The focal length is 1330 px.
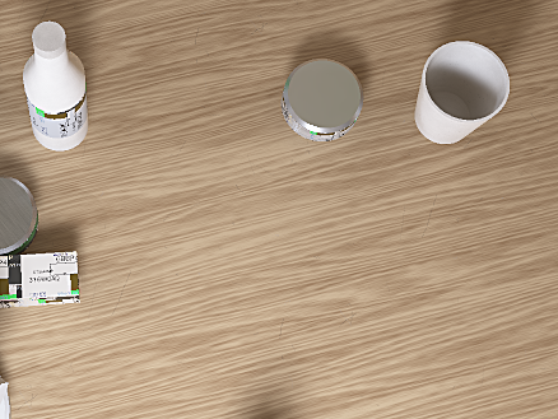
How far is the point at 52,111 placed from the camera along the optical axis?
4.211ft

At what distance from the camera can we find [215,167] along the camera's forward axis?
1.41 metres

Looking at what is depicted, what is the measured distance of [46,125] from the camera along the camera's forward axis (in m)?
1.32

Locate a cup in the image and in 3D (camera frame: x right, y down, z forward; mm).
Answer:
[460,91], at (196, -128, 1449)

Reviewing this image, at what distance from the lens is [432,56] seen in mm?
1361

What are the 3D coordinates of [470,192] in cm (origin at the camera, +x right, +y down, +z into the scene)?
(20.3, -1.8, 143.4)

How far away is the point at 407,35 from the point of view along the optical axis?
147.9cm

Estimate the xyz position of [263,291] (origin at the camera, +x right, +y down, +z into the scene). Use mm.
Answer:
(-17, 84, 1378)

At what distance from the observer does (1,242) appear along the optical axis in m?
1.33

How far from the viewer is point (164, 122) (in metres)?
1.42

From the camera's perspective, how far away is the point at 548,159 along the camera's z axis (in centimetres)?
145.4
